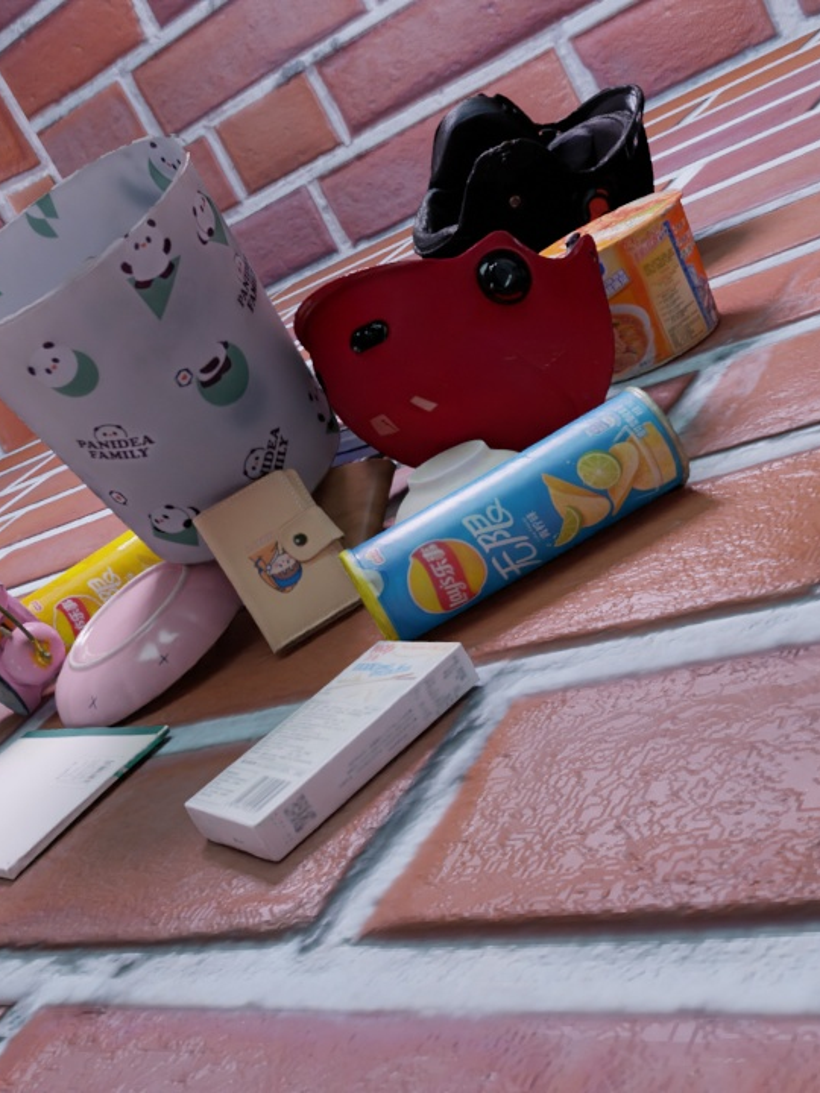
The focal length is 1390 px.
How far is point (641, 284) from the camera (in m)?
1.10
